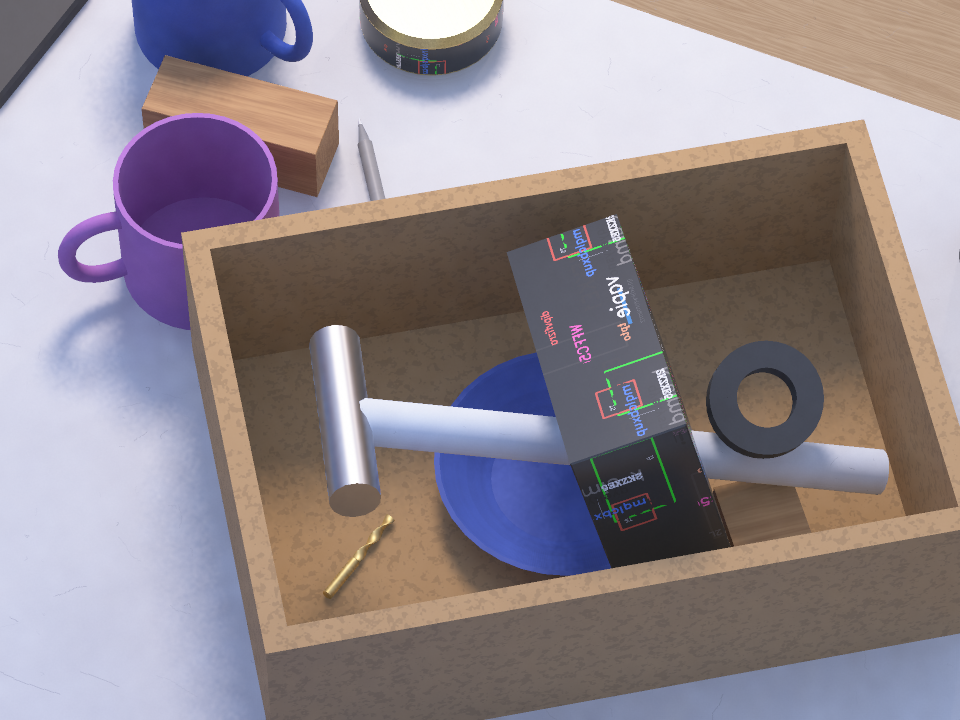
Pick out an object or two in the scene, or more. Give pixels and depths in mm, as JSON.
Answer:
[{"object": "box", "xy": [616, 396], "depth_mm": 2090}]

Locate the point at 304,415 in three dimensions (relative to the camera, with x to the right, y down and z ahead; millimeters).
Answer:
(-98, 31, 2262)

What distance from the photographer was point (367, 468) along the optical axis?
207.8cm

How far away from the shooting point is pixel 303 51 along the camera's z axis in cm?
233.8

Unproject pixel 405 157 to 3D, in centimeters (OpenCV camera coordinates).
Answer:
(-4.3, -11.8, 235.7)

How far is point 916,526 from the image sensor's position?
2095mm

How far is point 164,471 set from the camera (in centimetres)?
224.6

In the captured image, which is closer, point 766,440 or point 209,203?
point 766,440

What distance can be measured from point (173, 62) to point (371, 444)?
346mm

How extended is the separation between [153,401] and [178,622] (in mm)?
141

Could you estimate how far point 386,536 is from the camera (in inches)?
87.49

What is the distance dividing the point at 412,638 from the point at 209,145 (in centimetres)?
36.3

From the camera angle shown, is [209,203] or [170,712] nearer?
[170,712]

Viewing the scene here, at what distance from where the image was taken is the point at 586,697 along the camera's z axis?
7.120 ft

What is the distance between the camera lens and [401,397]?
2269mm

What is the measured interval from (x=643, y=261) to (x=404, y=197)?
16.0 cm

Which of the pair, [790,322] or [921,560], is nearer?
[921,560]

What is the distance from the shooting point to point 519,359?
2.25 metres
